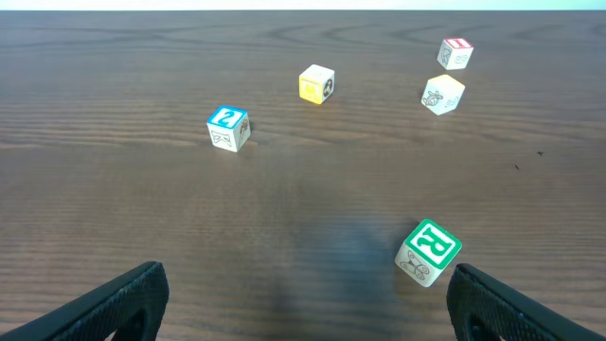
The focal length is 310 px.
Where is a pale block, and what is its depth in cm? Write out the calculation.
Pixel: (228, 123)
Edges: (229, 107), (229, 150)
Span in pixels = 150 - 107 = 43 px
Actual span ~ 4.1 cm
Depth = focal length * actual span / span in pixels = 310 * 4.1 / 43 = 29.6 cm
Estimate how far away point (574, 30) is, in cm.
50.2
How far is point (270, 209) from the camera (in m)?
0.260
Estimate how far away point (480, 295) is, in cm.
7.9
